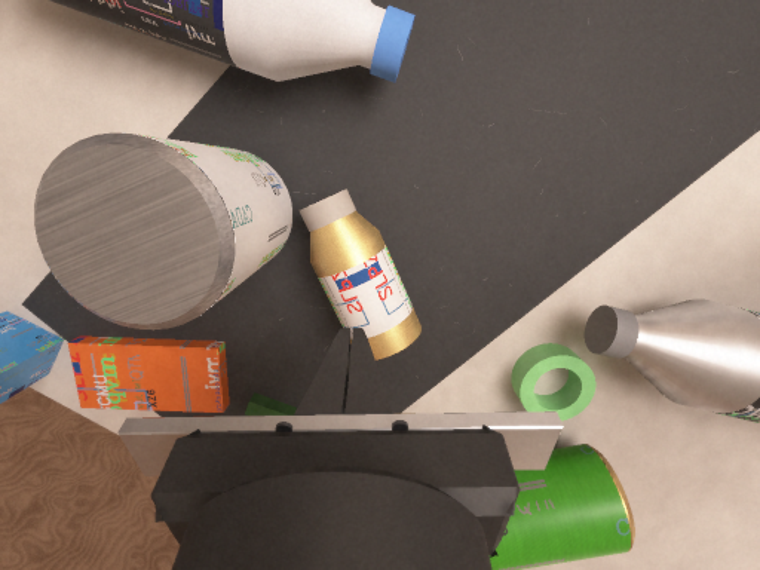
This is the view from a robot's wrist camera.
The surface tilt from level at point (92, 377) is 0 degrees.
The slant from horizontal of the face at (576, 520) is 29 degrees.
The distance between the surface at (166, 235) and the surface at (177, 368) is 15.6 cm.
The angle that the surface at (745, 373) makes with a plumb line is 83 degrees.
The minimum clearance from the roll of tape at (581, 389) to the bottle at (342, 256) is 7.9 cm.
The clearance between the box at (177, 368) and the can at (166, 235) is 5.4 cm.
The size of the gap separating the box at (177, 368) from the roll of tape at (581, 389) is 20.3 cm.
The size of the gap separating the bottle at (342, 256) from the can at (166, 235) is 0.8 cm.
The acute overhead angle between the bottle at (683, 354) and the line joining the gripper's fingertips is 15 degrees.
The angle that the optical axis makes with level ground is 74 degrees.
